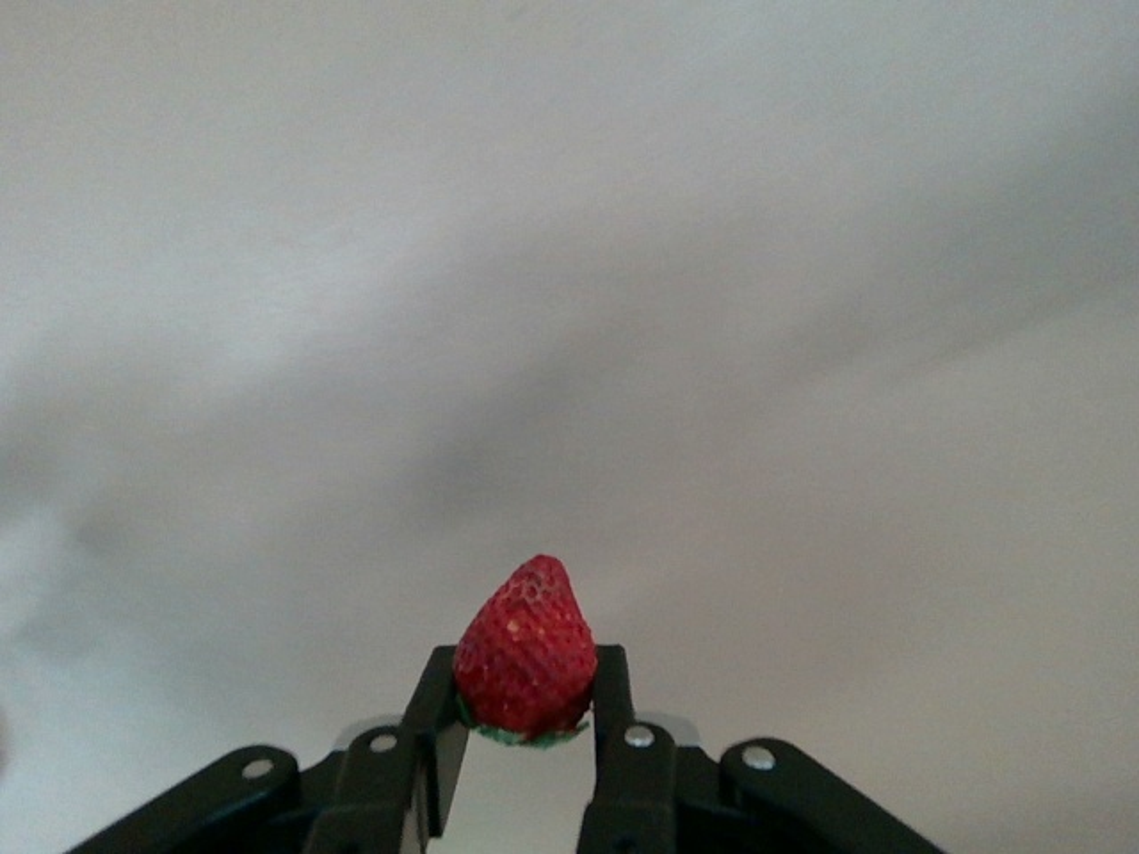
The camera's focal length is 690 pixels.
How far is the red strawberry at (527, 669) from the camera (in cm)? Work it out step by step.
Physical size ≈ 3.1 cm
Edges: (496, 592), (553, 732)
Apparent size = √((553 − 496)² + (732 − 592)²) = 151 px
Distance = focal length × physical size / apparent size = 690 × 3.1 / 151 = 14.2 cm
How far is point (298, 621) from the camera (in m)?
0.38
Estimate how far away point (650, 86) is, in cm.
24.2
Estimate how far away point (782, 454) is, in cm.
29.4
